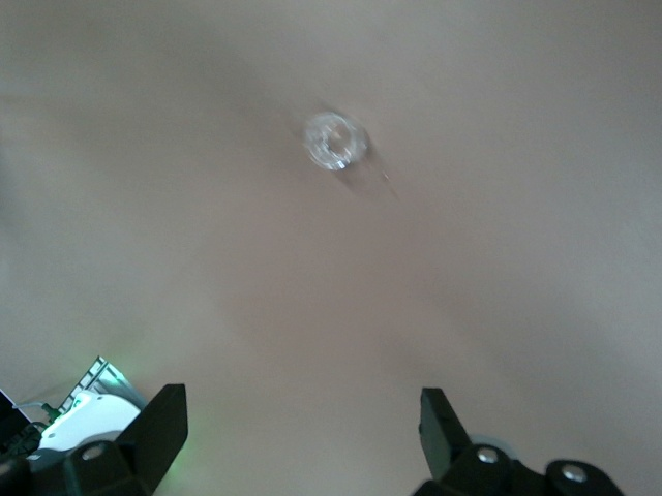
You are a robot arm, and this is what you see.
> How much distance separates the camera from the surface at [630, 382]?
About 40.4cm
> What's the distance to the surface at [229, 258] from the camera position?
About 50.8cm
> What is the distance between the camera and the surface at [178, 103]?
About 47.0cm
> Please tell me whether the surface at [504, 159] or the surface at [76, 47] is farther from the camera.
The surface at [76, 47]
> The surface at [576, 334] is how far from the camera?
About 40.7cm
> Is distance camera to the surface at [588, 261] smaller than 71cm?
Yep
